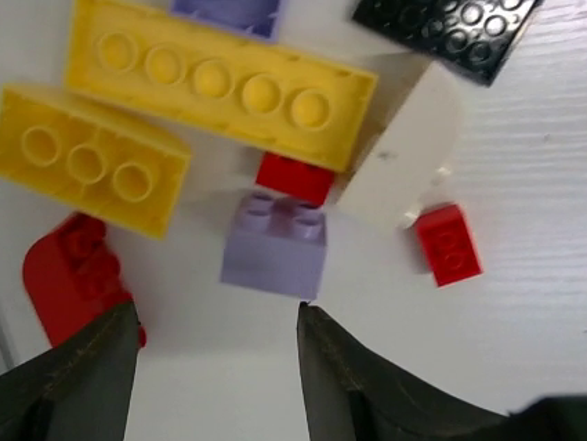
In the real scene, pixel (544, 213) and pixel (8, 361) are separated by 224mm, point to point.
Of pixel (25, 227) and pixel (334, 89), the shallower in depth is pixel (334, 89).
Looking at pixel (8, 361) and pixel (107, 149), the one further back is pixel (8, 361).
